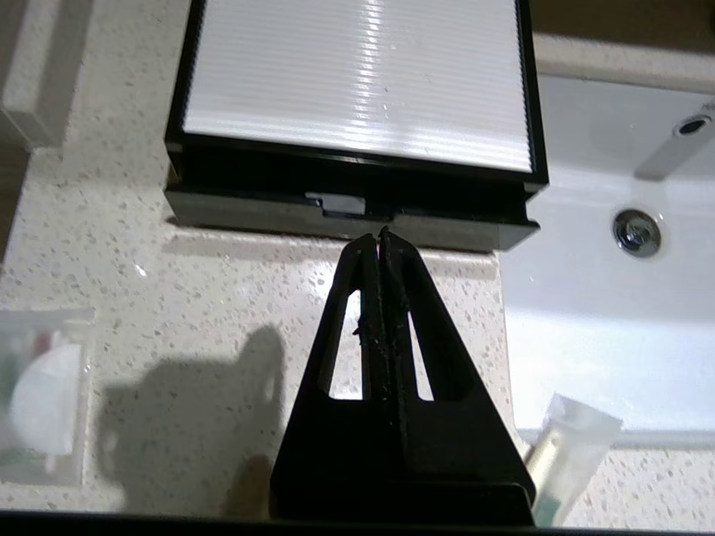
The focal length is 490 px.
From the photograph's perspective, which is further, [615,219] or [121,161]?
[615,219]

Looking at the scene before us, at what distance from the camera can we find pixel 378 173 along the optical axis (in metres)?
0.267

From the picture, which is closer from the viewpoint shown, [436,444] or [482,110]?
[436,444]

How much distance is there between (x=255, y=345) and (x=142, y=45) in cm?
22.5

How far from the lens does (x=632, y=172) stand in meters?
0.505

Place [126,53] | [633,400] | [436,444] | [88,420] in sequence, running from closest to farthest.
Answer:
[436,444] → [88,420] → [126,53] → [633,400]

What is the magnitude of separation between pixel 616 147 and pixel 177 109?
40.8 centimetres

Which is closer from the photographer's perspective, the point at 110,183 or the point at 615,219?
the point at 110,183

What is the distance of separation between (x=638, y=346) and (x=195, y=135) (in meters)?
0.410

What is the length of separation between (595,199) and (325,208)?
0.327 meters

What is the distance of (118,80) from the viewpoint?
322mm

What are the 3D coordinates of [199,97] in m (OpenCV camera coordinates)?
(-0.083, -0.091, 0.255)

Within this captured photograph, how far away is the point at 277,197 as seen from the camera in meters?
0.257

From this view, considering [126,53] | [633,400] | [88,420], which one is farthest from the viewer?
[633,400]

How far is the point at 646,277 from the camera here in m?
0.473

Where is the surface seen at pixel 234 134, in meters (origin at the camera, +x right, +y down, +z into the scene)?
(-0.064, -0.069, 0.251)

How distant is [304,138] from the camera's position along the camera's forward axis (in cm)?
25.6

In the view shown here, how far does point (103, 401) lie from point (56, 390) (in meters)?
0.024

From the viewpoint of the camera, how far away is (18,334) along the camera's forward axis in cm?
25.8

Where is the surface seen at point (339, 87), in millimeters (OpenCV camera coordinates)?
(-10, -101, 272)

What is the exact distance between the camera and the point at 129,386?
0.263 metres

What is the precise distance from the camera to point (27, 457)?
0.240 metres

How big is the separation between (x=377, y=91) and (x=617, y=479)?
0.271 m
